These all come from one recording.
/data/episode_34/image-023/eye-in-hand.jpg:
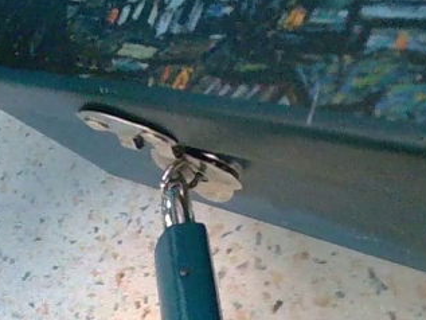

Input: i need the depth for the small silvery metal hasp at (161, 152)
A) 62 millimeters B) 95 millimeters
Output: B) 95 millimeters
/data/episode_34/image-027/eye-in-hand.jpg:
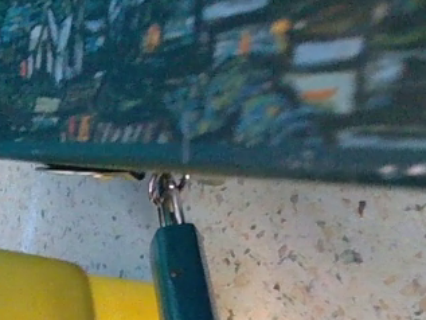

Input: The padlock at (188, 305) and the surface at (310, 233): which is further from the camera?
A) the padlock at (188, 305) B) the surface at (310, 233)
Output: B) the surface at (310, 233)
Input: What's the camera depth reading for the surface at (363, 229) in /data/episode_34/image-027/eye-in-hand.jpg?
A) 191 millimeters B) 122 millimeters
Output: B) 122 millimeters
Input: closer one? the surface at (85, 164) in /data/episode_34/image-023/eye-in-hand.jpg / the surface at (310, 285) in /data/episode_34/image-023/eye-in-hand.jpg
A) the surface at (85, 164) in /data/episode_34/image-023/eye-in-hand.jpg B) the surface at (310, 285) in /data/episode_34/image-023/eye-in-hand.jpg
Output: B) the surface at (310, 285) in /data/episode_34/image-023/eye-in-hand.jpg
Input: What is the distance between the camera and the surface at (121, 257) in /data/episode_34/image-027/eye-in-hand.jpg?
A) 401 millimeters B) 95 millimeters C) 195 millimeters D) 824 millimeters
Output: C) 195 millimeters
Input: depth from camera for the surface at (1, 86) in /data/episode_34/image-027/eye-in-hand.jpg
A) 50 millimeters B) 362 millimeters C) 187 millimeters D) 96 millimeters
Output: D) 96 millimeters
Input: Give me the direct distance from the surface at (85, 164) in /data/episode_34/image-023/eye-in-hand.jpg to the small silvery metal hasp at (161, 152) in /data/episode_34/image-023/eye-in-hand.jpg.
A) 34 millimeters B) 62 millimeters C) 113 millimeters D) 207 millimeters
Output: C) 113 millimeters
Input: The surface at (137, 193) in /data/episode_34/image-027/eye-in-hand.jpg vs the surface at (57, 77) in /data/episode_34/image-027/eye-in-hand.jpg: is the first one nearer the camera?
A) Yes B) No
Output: B) No
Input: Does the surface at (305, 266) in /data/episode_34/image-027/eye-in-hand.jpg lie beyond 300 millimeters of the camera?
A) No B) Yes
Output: A) No
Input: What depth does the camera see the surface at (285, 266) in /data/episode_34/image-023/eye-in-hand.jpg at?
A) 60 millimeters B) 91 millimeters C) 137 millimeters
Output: C) 137 millimeters
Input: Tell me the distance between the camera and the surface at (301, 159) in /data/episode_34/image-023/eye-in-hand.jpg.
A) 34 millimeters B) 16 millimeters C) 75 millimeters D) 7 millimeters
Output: C) 75 millimeters
